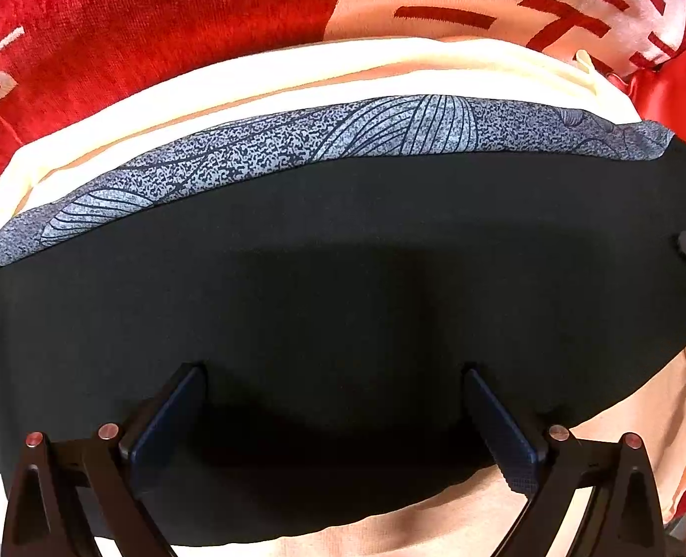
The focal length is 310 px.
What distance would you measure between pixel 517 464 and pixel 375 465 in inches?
2.86

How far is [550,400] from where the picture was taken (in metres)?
0.121

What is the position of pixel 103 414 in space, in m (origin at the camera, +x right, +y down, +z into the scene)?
(-0.135, 0.078, 0.122)

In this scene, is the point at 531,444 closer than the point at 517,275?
Yes

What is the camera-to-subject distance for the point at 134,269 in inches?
5.45

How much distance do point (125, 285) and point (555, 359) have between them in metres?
0.234

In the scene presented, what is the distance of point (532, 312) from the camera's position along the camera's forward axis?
136mm

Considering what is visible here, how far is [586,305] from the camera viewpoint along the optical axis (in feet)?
0.438

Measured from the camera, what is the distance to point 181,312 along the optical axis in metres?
0.134

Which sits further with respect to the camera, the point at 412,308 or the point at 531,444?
the point at 412,308

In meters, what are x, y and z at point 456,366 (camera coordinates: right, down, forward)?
(0.053, 0.041, 0.133)

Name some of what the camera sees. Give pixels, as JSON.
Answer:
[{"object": "blue-grey patterned garment", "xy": [379, 132]}, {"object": "black pants", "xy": [329, 262]}, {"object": "cream cloth", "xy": [280, 73]}]

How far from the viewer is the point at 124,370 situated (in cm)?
12.8

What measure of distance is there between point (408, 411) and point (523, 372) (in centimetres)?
6.2

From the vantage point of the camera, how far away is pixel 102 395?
0.125 m

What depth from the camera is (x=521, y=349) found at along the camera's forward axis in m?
0.133
